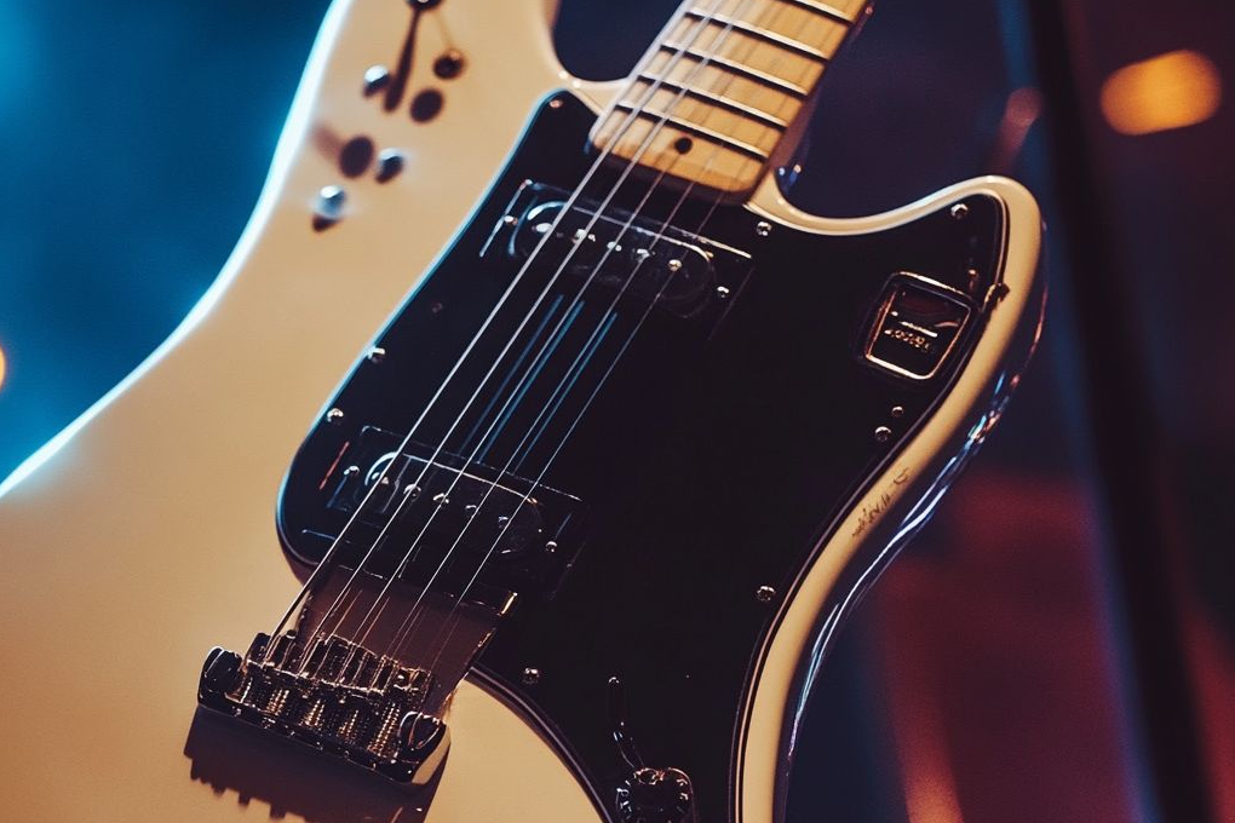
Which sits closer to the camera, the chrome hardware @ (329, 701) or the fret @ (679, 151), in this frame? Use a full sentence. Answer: The chrome hardware @ (329, 701) and the fret @ (679, 151) differ in depth, and the closer of them is the chrome hardware.
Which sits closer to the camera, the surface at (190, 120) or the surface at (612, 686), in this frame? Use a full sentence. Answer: Out of the surface at (190, 120) and the surface at (612, 686), closest to the camera is the surface at (612, 686).
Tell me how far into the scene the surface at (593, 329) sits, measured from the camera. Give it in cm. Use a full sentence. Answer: The distance from the camera to the surface at (593, 329) is 58 cm.
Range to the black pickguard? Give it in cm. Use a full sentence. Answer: The camera is separated from the black pickguard by 54 cm.
